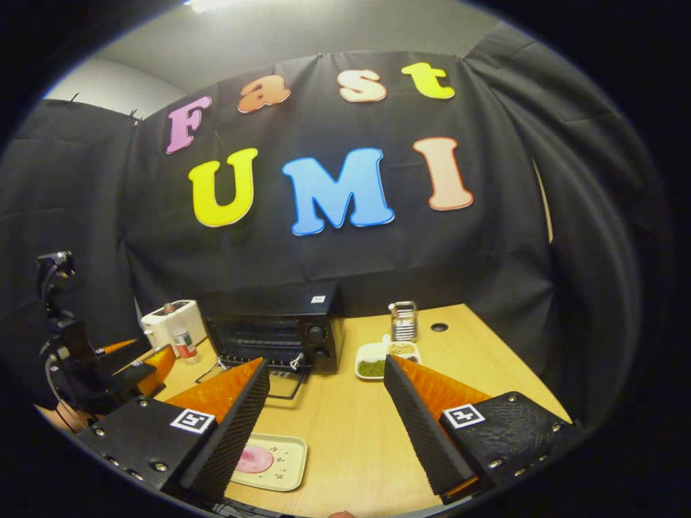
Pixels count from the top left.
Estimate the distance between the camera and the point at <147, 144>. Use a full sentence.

The point at <147, 144> lies at roughly 76.9 centimeters from the camera.

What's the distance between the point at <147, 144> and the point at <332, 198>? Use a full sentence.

The segment joining the point at <147, 144> and the point at <332, 198> has a length of 114.0 centimeters.

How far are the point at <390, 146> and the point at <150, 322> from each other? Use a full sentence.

A straight line from the point at <390, 146> to the point at <150, 322> would be 101.1 centimeters long.

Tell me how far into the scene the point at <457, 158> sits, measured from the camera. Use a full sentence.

From the lens, the point at <457, 158> is about 68.9 centimeters away.

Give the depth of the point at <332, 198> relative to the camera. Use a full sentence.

The point at <332, 198> sits 72.2 centimeters from the camera.

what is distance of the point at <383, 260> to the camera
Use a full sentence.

Seen from the camera, the point at <383, 260> lies at a depth of 73.9 centimeters.

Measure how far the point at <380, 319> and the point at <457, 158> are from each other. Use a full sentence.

From the point at <380, 319> to the point at <457, 158> it is 69.1 centimeters.

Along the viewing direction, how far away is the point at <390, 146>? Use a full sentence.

The scene depth at the point at <390, 146> is 69.8 centimeters.

